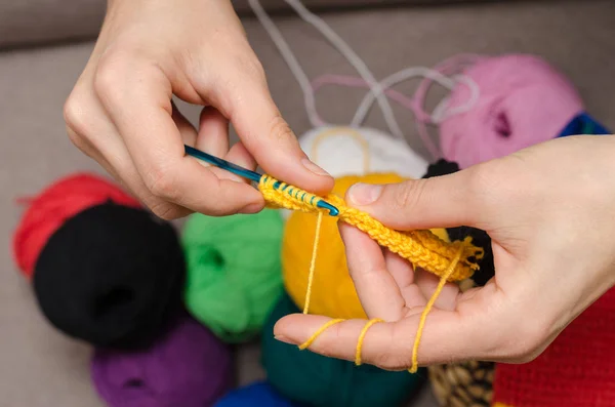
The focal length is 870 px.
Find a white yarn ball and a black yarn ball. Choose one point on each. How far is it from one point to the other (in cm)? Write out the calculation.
White yarn ball: pixel (354, 151), depth ≈ 55.8 cm
Black yarn ball: pixel (111, 277), depth ≈ 51.3 cm
Gap in the image plane ≈ 16.4 cm
Depth gap = 55.8 - 51.3 = 4.5 cm
Total distance = sqrt(gap in the image plane^2 + depth gap^2) = sqrt(16.4^2 + 4.5^2) = 17.0 cm
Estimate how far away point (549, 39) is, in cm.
59.8
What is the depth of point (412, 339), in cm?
37.3
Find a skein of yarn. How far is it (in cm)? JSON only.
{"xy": [511, 110], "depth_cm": 54.7}
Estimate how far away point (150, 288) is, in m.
0.523
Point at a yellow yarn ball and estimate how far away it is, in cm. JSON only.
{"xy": [327, 257], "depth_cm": 48.5}
